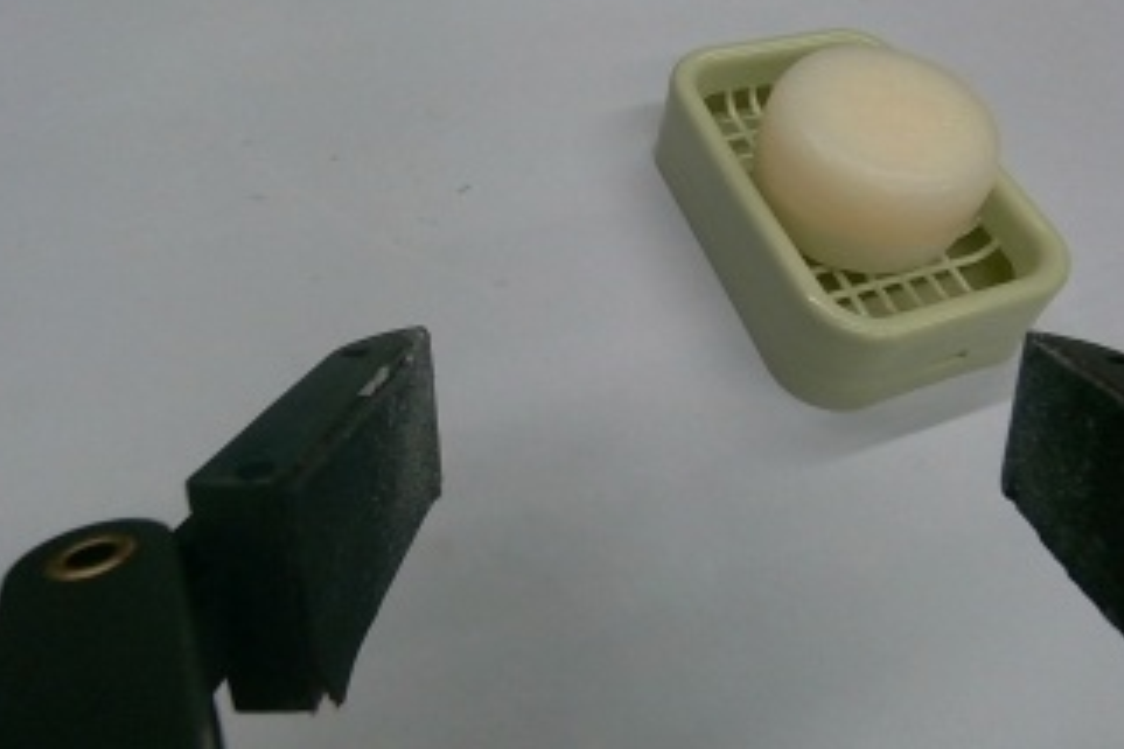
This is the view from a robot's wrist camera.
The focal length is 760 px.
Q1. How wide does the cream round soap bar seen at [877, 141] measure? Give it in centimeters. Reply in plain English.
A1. For the cream round soap bar seen at [877, 141], the width is 6.3 centimeters.

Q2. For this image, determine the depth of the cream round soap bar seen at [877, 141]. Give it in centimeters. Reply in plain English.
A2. From the lens, the cream round soap bar seen at [877, 141] is about 19.9 centimeters away.

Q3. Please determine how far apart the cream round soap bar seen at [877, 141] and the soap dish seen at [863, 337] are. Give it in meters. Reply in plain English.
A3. Between the cream round soap bar seen at [877, 141] and the soap dish seen at [863, 337], the distance is 0.053 meters.

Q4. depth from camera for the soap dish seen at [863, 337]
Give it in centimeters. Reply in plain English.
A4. The depth of the soap dish seen at [863, 337] is 18.8 centimeters.

